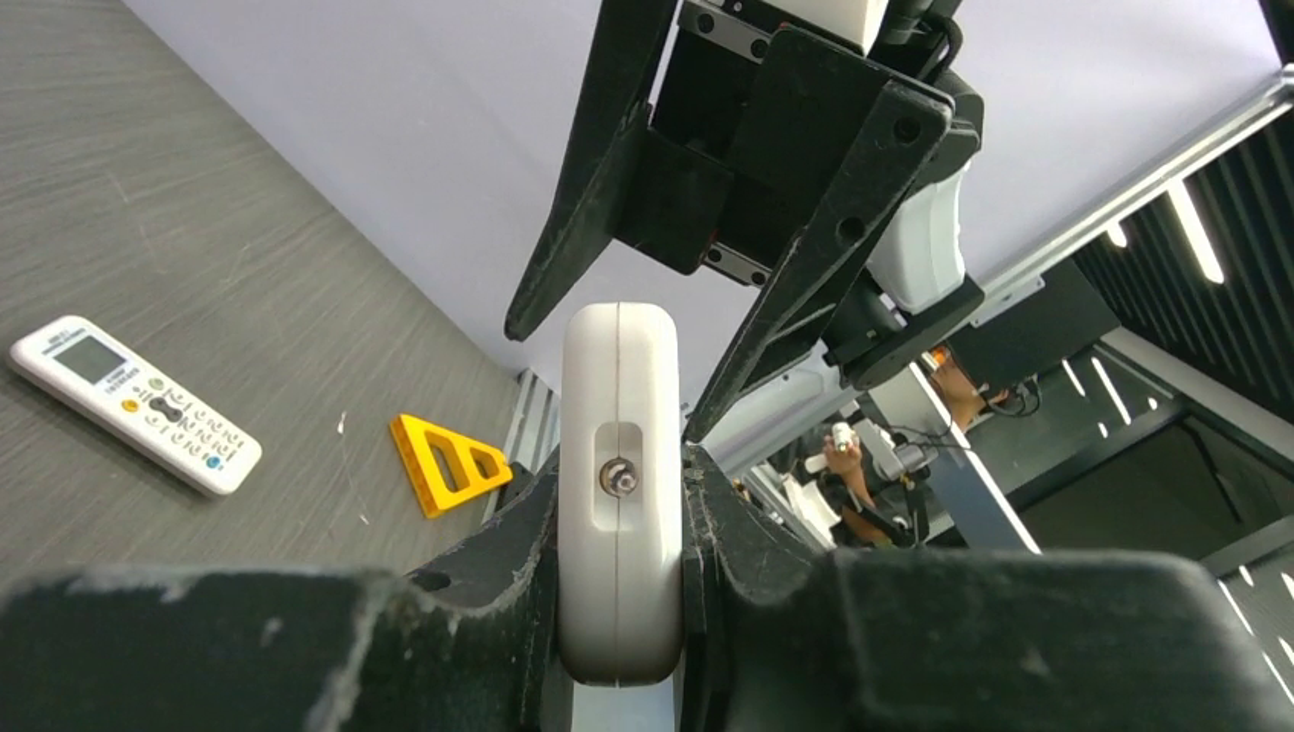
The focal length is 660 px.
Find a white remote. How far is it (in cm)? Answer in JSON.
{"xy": [69, 357], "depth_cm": 36.0}
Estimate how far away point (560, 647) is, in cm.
8.9
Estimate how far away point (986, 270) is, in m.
0.842
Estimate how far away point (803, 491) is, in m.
1.516
